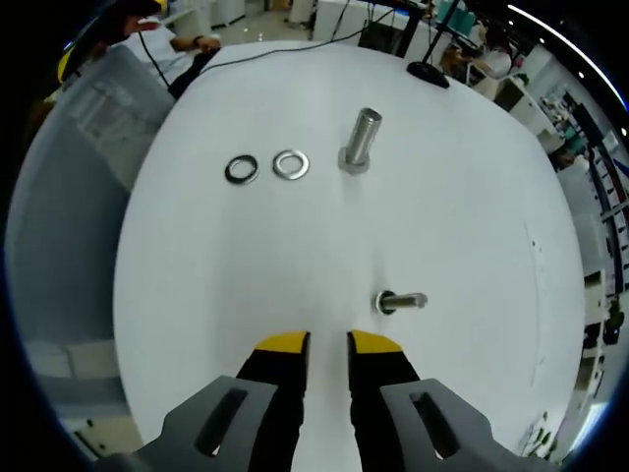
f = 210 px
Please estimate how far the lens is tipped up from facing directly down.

19 degrees

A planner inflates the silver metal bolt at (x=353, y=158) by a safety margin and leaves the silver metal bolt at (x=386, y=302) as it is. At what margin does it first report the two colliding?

10.9 centimetres

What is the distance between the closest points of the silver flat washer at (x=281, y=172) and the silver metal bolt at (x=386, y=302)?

12.1 centimetres

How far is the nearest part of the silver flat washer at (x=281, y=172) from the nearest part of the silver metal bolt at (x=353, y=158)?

2.8 centimetres

